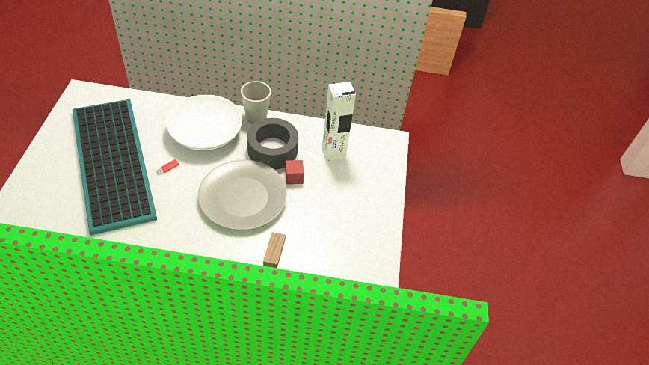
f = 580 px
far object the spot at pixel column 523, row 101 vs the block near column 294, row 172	the spot at pixel column 523, row 101
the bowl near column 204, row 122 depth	1.36 meters
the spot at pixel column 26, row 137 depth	2.24 meters
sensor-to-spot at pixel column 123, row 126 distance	1.32 meters
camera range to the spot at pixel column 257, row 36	1.61 meters
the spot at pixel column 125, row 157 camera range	1.26 meters
